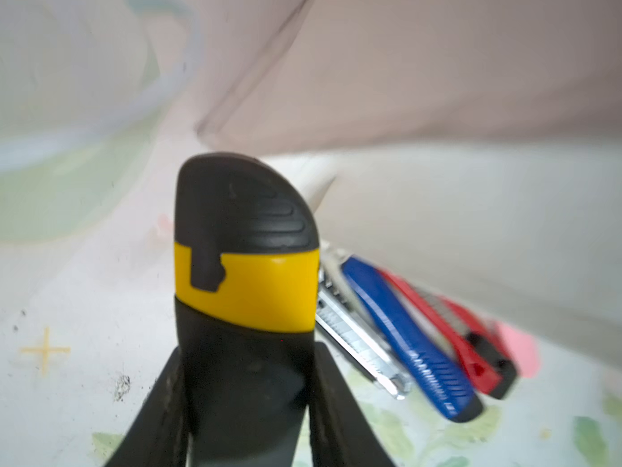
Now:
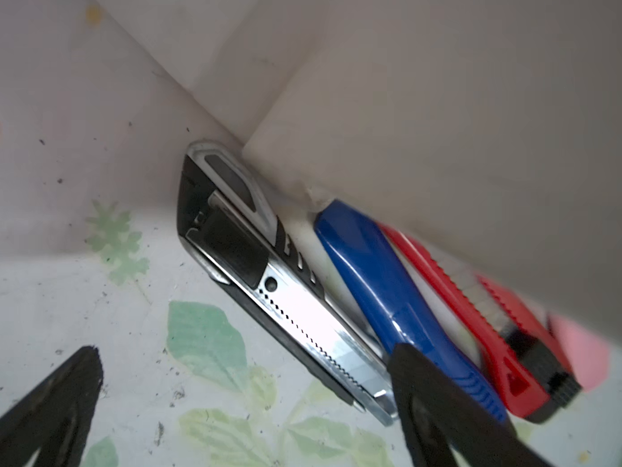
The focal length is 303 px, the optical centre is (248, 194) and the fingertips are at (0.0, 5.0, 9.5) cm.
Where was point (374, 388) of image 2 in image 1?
[387, 372]
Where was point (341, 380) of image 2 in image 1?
[366, 365]
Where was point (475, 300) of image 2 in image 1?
[441, 312]
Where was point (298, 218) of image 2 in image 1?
[333, 266]
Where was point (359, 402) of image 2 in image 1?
[379, 382]
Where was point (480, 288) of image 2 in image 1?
[443, 305]
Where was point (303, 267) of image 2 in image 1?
[338, 294]
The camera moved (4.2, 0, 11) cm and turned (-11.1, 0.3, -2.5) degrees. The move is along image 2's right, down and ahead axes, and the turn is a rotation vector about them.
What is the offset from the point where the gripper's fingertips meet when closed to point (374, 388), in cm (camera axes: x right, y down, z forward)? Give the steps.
Match in image 1: (387, 372)
Lens distortion: small
Without the rotation = (387, 372) rotated by (11.1, -0.3, 2.5) degrees = (367, 305)
Disparity in y = 305 − 388 = -83 px
Pixels from centre = 305 − 194 = 111 px
Depth = (focal length × move down − pixels from centre × move ahead) ÷ disparity = (303 × 0 − 111 × 11) ÷ (-83) = (0 − 1221) ÷ (-83) = -1221 ÷ (-83) = 14.7 cm
Right of the camera ≈ 6.1 cm
Down from the camera ≈ 8.9 cm
From the fingertips = (right, down, depth) − fingertips = (6.1, 8.9, 14.7) − (0.0, 5.0, 9.5) = (6.1, 3.9, 5.2) cm
If I closed now, would that point be between the fingertips? no
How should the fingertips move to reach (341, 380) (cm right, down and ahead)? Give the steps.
Match in image 1: (366, 365)
Lens distortion: small
Without the rotation = (366, 365) rotated by (11.1, -0.3, 2.5) degrees = (349, 299)
Disparity in y = 299 − 380 = -81 px
Pixels from centre = 299 − 194 = 105 px
Depth = (focal length × move down − pixels from centre × move ahead) ÷ disparity = (303 × 0 − 105 × 11) ÷ (-81) = (0 − 1155) ÷ (-81) = -1155 ÷ (-81) = 14.3 cm
Right of the camera ≈ 4.4 cm
Down from the camera ≈ 8.2 cm
From the fingertips = (right, down, depth) − fingertips = (4.4, 8.2, 14.3) − (0.0, 5.0, 9.5) = (4.4, 3.2, 4.8) cm
If I closed now, would that point be between the fingertips? no
